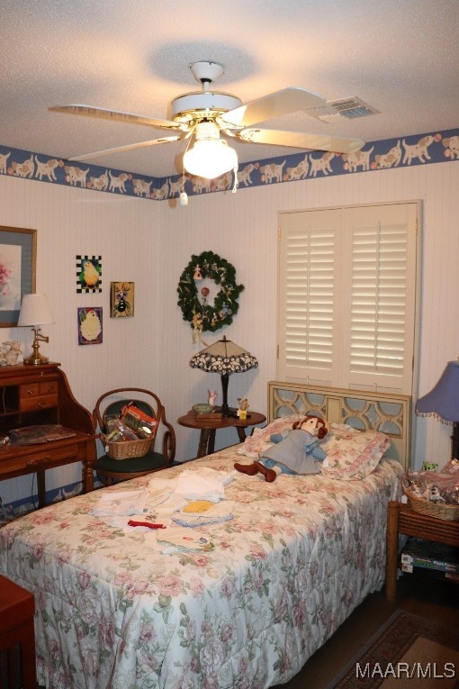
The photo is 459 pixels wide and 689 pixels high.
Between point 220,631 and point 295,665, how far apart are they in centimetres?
54

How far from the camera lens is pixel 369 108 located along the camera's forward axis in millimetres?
2735

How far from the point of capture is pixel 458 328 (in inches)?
140

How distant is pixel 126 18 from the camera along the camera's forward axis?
2059mm

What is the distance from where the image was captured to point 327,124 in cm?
336

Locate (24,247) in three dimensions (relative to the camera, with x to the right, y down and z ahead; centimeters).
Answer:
(-144, -68, 411)

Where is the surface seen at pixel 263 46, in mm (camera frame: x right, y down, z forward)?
(132, -1164, 2288)

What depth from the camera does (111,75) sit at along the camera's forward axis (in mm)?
2587

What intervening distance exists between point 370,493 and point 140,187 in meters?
3.13

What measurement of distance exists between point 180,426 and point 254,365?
1.10 m

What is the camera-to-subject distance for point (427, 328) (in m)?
3.68

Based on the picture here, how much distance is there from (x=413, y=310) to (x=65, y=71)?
2395 millimetres

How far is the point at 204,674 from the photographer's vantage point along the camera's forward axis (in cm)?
207

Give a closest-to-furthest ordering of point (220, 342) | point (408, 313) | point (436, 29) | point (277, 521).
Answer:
point (436, 29) < point (277, 521) < point (408, 313) < point (220, 342)

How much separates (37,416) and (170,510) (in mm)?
1681

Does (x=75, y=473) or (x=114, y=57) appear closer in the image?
(x=114, y=57)

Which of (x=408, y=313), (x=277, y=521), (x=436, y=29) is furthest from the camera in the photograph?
(x=408, y=313)

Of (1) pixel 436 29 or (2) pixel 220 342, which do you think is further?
(2) pixel 220 342

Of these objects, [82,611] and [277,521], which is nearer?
[82,611]

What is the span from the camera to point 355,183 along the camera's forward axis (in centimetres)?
392

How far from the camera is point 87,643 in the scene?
2214mm

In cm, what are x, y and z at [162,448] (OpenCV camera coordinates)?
(-56, 88, 493)

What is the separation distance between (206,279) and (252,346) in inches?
27.4
